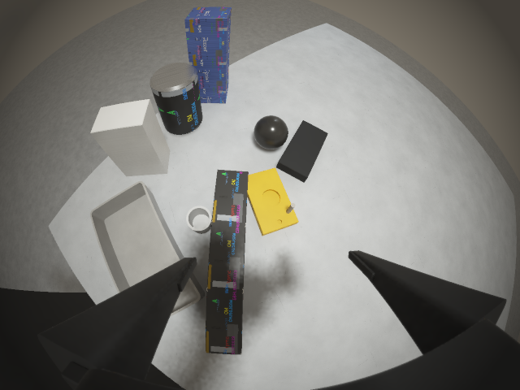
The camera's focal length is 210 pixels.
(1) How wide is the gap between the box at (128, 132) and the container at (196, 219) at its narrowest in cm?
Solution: 8.4
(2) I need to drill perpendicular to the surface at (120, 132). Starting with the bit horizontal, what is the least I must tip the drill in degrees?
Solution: 0
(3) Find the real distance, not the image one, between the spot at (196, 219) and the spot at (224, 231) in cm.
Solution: 9.7
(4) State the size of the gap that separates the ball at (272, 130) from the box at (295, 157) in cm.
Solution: 0.7
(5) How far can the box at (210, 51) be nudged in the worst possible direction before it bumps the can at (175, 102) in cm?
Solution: 1.3
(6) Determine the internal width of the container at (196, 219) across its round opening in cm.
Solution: 2.8
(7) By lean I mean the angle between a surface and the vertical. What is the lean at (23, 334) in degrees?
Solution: 0
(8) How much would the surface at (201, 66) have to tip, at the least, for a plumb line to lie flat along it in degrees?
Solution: 0
